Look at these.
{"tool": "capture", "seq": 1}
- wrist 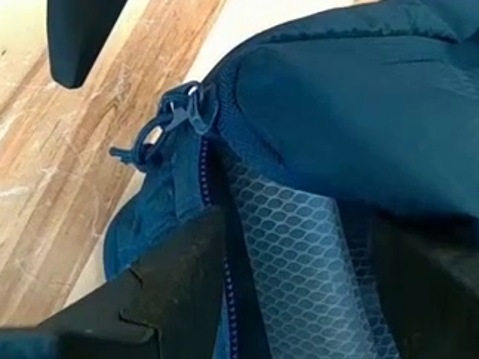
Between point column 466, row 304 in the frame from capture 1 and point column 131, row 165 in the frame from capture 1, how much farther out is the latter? 14.5 cm
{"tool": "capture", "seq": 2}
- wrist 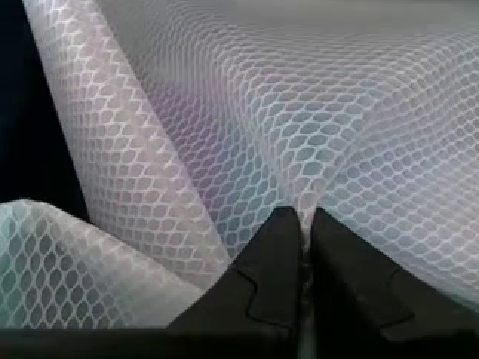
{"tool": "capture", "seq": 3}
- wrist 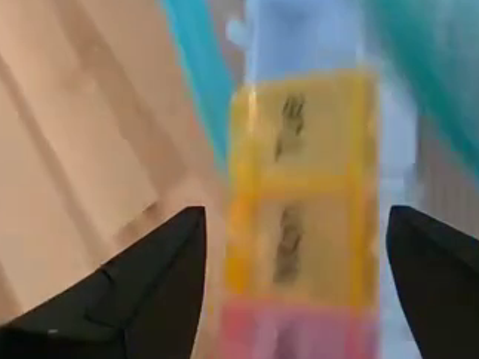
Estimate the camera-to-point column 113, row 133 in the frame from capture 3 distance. 19.6 cm
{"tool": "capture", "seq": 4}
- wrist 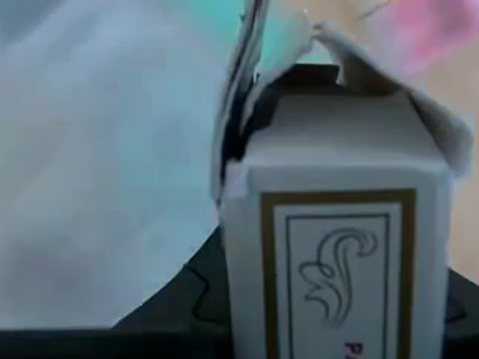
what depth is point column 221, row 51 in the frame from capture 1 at 24.9 cm
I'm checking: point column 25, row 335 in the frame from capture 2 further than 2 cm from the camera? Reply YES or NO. YES
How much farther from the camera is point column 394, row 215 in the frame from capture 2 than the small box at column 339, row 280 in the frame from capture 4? 9.0 cm
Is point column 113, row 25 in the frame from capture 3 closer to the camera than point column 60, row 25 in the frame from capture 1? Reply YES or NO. NO
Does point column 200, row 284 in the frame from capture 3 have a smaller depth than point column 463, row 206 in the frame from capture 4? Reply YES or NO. YES
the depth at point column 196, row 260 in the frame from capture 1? 7.8 cm
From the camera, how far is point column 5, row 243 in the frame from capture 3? 20.4 cm
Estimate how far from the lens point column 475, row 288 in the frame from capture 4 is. 6.8 cm
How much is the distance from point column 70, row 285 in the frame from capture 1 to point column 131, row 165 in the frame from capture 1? 5.4 cm
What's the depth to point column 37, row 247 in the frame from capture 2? 10.8 cm
